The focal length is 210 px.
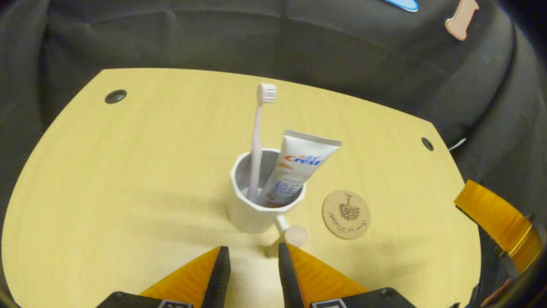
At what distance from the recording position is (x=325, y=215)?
31.1cm

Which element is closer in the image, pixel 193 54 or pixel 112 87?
pixel 112 87

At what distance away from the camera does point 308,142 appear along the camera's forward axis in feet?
0.531

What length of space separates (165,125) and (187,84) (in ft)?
0.555

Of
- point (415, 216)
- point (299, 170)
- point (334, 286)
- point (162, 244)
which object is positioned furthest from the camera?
point (415, 216)

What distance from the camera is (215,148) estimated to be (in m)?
0.351

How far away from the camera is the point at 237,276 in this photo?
8.69 inches

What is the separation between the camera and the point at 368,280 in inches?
9.86

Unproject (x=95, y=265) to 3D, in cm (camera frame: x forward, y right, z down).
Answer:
(16.0, -23.4, 17.5)

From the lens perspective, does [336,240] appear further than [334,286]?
Yes

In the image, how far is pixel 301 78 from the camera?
0.581m

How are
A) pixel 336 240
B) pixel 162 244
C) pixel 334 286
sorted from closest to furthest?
1. pixel 334 286
2. pixel 162 244
3. pixel 336 240

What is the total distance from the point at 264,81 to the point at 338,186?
37.0 centimetres

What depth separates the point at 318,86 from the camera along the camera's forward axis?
600 mm

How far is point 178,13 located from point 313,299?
2.203ft

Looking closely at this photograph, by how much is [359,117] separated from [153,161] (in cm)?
51.1

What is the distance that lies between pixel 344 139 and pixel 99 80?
0.686m

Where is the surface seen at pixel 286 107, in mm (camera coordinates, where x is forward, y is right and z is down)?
(478, 32, -124)

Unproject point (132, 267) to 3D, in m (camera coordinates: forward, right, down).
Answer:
(0.183, -0.177, 0.170)

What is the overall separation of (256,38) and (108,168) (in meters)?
0.503

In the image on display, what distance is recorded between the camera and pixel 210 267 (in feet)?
0.355

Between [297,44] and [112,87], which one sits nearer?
[112,87]

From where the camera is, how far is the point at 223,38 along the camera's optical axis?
478mm
